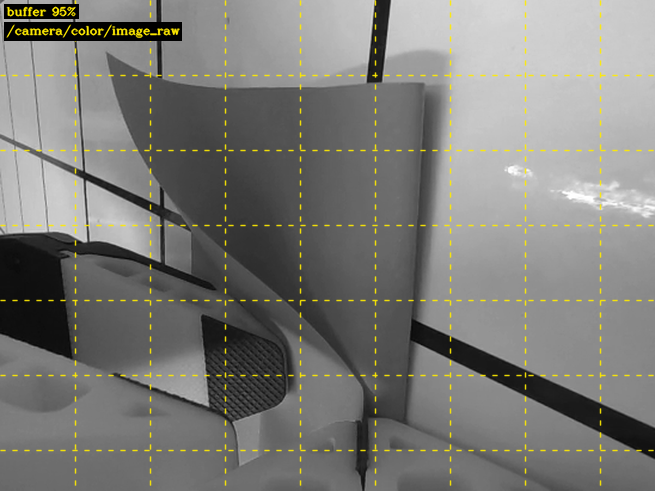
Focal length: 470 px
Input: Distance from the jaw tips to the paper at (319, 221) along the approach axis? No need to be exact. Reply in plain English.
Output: Measured along the approach axis, the fingertips are short of the paper at (319, 221) by 2 centimeters.
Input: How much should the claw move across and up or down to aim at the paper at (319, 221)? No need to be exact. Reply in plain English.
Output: Getting the TCP in line with the paper at (319, 221) takes 1 centimeter left and 4 centimeters up.
